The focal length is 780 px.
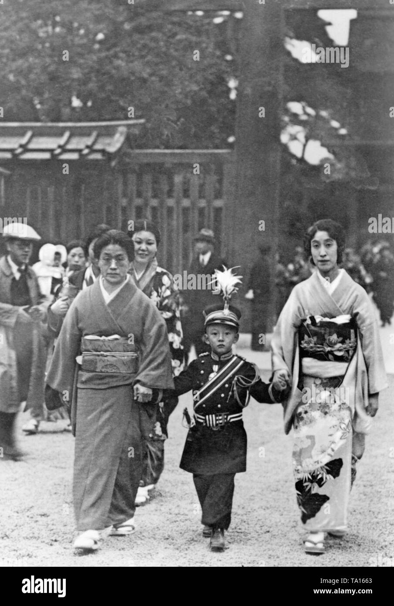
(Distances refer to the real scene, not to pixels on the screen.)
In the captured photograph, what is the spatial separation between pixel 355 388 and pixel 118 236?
1.54 meters

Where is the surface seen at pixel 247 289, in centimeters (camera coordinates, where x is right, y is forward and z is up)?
(34, 523, 9)

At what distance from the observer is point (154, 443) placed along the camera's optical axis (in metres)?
4.79

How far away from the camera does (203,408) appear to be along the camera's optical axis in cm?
427

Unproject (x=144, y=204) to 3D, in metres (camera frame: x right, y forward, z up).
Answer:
(-0.36, 5.31, 0.67)

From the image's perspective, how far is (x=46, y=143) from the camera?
5383 millimetres

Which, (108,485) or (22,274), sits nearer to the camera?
(108,485)

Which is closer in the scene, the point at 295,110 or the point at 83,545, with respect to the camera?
the point at 83,545

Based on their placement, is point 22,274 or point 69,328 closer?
point 69,328

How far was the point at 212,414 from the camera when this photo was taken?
4.26 meters

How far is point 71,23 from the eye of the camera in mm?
5129

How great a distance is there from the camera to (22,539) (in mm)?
4461

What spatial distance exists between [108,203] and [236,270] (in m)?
0.98

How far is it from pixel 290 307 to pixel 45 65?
2.44 m

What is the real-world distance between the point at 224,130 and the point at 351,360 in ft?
6.39

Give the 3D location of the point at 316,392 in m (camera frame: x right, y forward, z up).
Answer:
(0.65, 4.22, -0.49)

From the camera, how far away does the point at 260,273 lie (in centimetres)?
526

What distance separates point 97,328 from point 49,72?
2059mm

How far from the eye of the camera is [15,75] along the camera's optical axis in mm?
5203

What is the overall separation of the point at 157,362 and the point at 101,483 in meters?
0.71

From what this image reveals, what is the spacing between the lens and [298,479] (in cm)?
421
